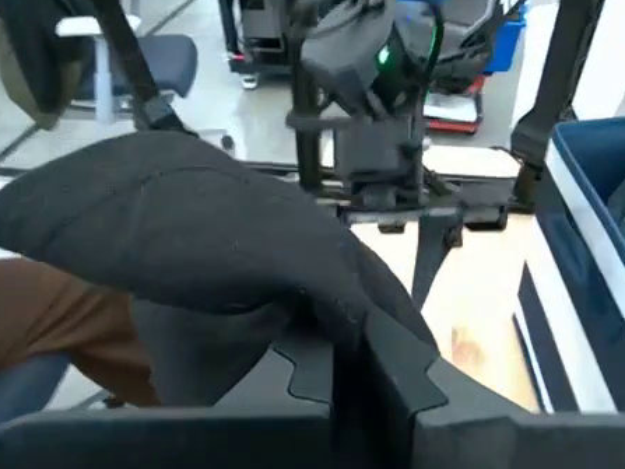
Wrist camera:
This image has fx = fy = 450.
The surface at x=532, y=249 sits 51.9 centimeters from the camera.
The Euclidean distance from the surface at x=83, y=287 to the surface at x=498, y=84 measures 229.2 centimeters.
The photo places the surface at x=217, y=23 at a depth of 345.4 centimeters.
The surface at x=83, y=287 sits 89.4 centimeters from the camera.
